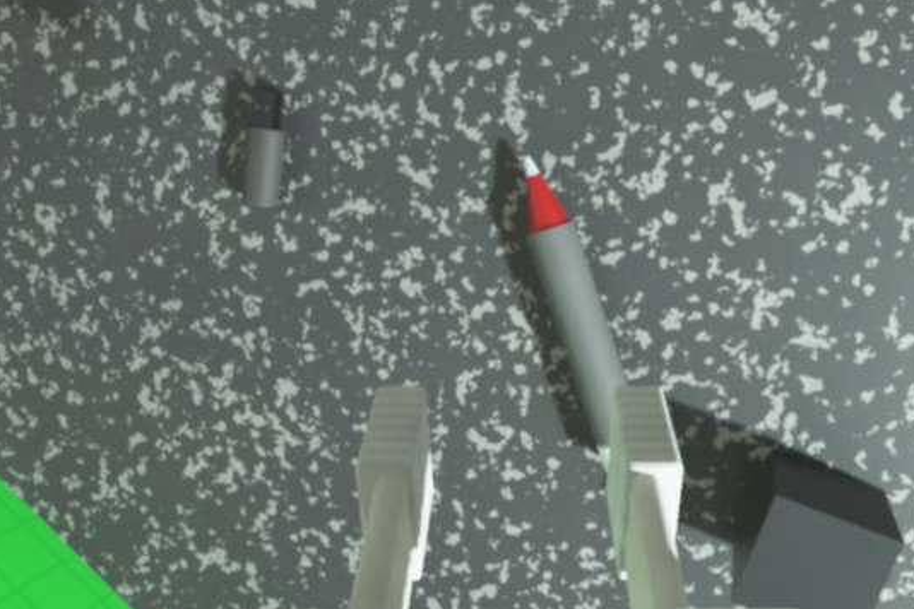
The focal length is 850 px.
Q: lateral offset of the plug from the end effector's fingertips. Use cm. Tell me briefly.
Estimate: 8.2 cm left.
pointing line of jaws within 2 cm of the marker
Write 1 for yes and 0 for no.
0
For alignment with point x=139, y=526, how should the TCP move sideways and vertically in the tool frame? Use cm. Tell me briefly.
Adjust 14.8 cm left and 14.3 cm down.
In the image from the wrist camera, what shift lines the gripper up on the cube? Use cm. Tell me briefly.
The offset is 7.9 cm right and 8.0 cm down.
